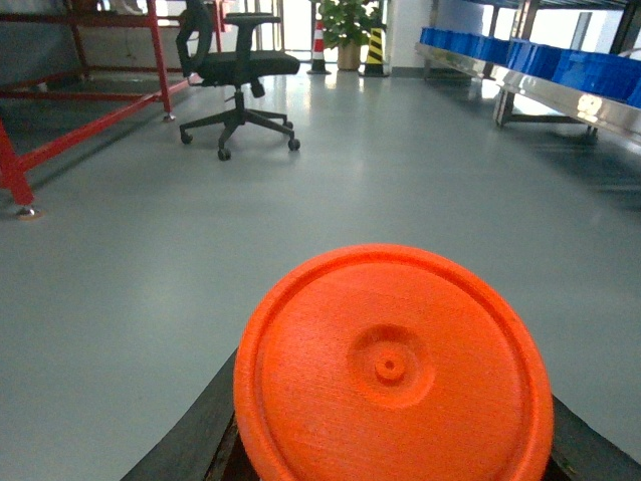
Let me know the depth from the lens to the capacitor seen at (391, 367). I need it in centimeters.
approx. 6.3 centimetres
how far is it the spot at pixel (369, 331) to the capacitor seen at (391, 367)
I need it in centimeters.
approx. 0.6 centimetres
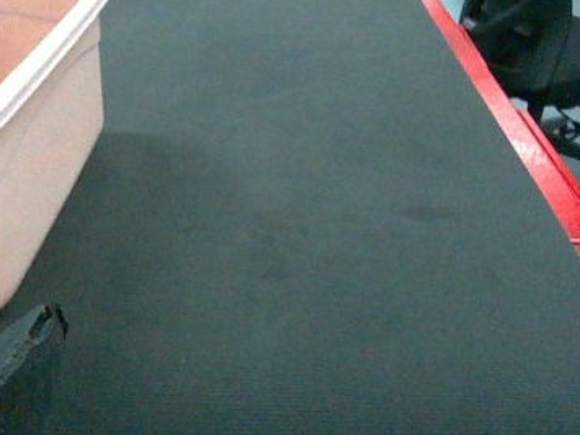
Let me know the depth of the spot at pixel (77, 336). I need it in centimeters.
approx. 39.4 centimetres
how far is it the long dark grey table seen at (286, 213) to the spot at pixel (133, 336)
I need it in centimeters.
approx. 16.1 centimetres
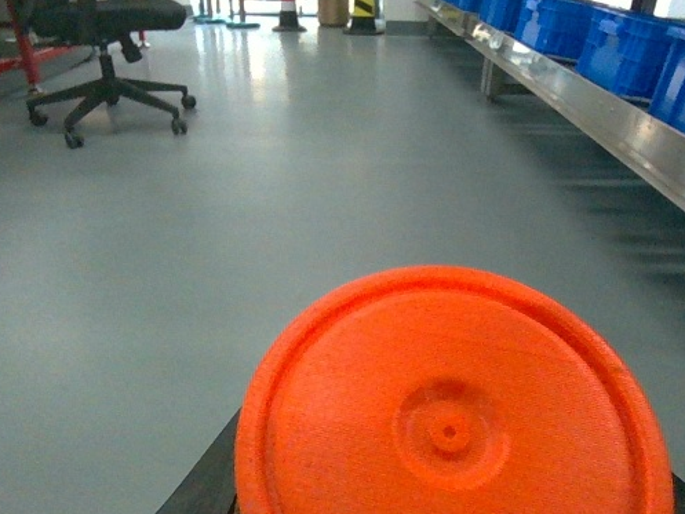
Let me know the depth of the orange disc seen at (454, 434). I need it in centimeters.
approx. 6.3 centimetres
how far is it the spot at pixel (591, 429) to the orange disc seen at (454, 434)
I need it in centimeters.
approx. 1.6 centimetres
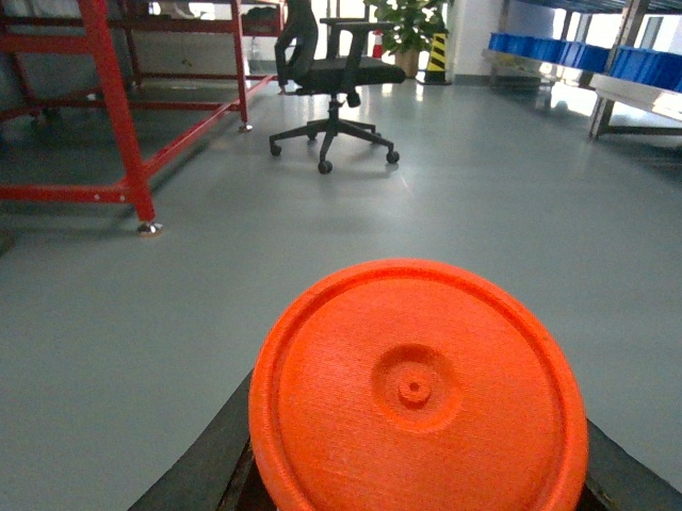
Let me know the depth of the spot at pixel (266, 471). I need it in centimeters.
approx. 6.0 centimetres
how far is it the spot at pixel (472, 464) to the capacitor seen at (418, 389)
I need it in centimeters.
approx. 1.3 centimetres
